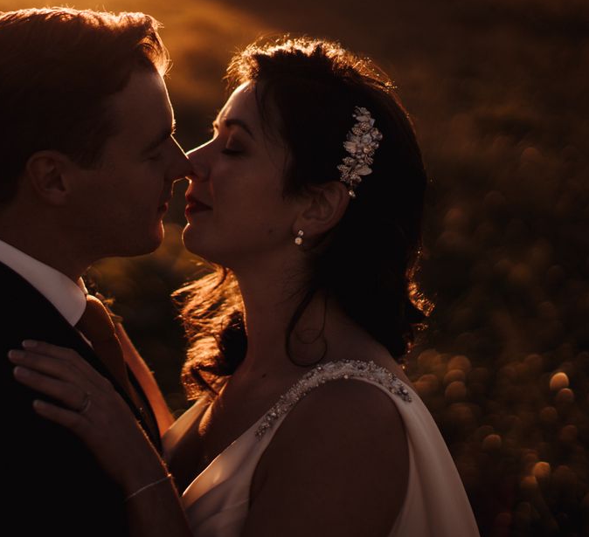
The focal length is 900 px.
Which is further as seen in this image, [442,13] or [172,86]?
[442,13]

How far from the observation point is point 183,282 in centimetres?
527

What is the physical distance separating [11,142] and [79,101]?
0.76ft

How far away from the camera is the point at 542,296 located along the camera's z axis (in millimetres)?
5791

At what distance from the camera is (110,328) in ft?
9.80

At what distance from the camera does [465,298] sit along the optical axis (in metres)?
5.77

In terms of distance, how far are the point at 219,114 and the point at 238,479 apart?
4.46 ft

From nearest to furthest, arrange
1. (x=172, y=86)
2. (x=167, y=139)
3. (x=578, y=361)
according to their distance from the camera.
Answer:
(x=167, y=139) → (x=578, y=361) → (x=172, y=86)

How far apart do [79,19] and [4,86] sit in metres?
0.32

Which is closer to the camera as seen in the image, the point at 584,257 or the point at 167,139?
the point at 167,139

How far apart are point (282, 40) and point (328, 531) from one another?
195cm

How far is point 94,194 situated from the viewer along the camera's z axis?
283cm

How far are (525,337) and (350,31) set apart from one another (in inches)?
150

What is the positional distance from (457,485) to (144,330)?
2.60m

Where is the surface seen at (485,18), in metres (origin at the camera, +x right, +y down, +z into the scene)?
(1.78, -2.33, 8.31)

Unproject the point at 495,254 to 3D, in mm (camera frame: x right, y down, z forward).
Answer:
(1354, -94, 6023)

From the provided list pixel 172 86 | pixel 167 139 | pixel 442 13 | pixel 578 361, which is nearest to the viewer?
pixel 167 139

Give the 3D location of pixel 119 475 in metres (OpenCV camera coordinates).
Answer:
(-0.47, 0.55, 2.40)

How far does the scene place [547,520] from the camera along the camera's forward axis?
14.2ft

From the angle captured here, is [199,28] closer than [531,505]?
No

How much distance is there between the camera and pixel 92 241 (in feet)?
9.38

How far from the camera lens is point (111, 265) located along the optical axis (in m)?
5.08

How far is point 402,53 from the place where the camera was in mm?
8008
